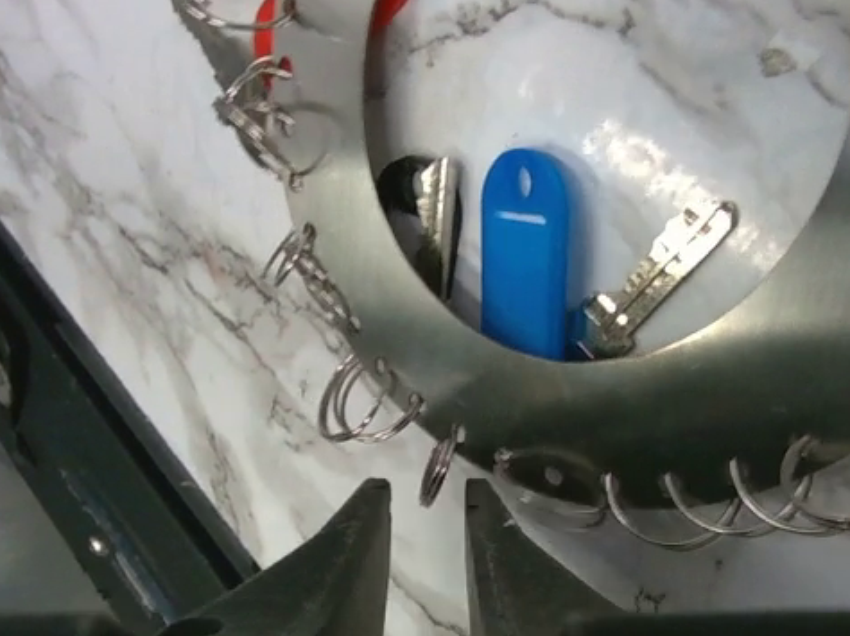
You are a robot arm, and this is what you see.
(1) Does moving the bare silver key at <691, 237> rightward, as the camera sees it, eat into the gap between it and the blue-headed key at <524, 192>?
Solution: no
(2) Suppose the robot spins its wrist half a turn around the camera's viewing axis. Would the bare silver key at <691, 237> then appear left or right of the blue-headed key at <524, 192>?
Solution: left
